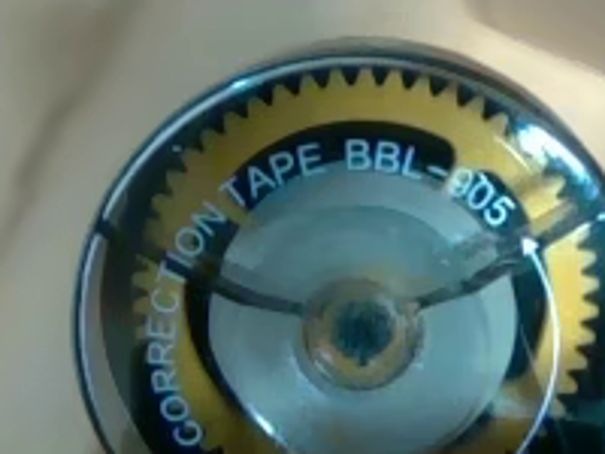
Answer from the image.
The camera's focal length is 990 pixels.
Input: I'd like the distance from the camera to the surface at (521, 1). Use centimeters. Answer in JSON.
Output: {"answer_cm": 25.7}
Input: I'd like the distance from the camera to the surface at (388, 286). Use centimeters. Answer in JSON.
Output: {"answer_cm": 8.2}
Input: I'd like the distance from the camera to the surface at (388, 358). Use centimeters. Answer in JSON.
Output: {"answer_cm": 8.1}
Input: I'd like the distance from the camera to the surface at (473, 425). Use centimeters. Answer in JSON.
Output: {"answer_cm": 8.0}
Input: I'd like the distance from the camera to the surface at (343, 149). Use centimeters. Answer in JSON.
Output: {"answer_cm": 8.3}
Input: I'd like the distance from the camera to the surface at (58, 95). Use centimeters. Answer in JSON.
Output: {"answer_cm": 32.9}
